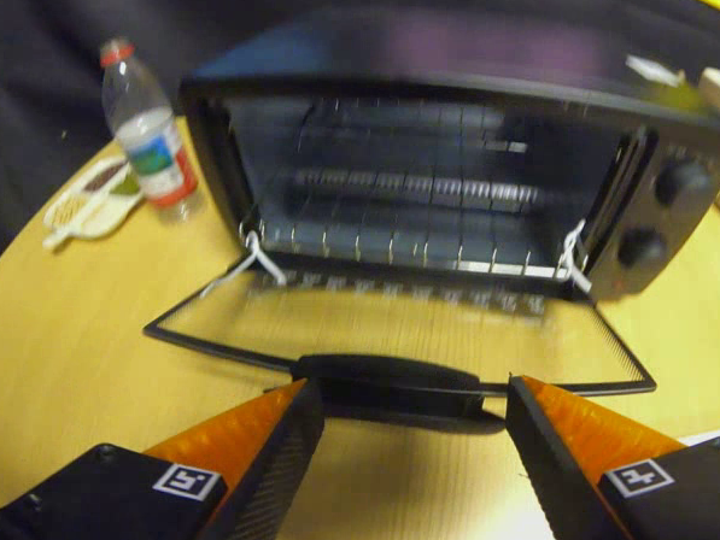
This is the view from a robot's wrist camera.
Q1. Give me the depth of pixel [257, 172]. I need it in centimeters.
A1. That's 26.9 cm.

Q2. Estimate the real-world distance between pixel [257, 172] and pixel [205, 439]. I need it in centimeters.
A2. ~21.8 cm

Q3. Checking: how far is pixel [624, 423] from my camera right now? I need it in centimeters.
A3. I'd say 9.5 cm.

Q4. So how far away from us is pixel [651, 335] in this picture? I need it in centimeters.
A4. Depth: 25.9 cm.

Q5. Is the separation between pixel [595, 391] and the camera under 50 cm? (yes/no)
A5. yes

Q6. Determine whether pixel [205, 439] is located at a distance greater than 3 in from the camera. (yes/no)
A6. yes

